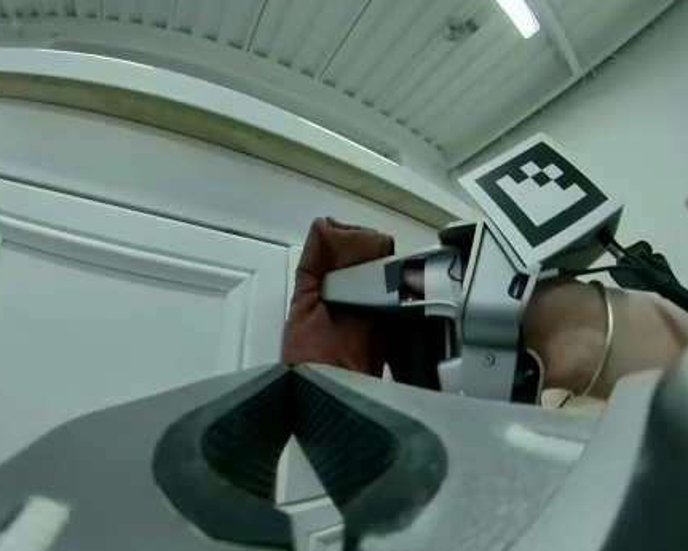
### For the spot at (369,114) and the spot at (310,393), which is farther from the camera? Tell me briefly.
The spot at (369,114) sits farther back.

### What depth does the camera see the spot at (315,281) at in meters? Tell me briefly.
The camera is 0.18 meters from the spot at (315,281).

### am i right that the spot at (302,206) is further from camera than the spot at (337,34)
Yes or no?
no

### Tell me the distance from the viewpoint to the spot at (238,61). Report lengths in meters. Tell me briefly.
Its depth is about 1.46 meters.

